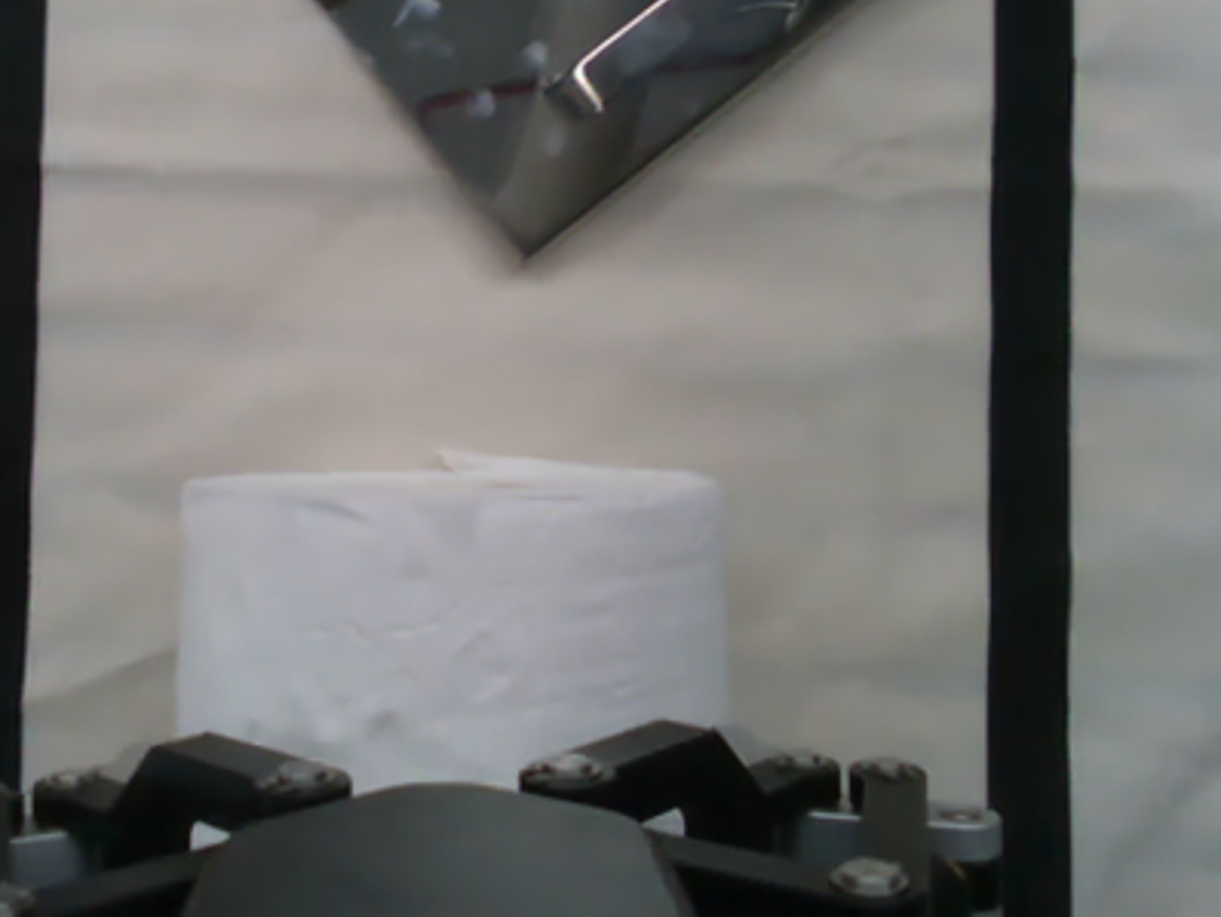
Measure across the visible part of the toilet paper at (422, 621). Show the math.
Real size ≈ 10.6 cm
Edge pixels: (181, 632), (721, 609)
Size in pixels = √((721 − 181)² + (632 − 609)²) = 540 px
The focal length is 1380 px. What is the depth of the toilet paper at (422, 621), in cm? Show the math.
Depth = focal length × real size ÷ size in pixels = 1380 × 10.6 ÷ 540 = 27.1 cm
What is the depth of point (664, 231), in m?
0.359
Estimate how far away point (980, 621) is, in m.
0.357
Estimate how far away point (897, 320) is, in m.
0.359
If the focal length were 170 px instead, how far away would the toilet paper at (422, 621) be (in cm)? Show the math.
Depth = focal length × real size ÷ size in pixels = 170 × 10.6 ÷ 540 = 3.3 cm
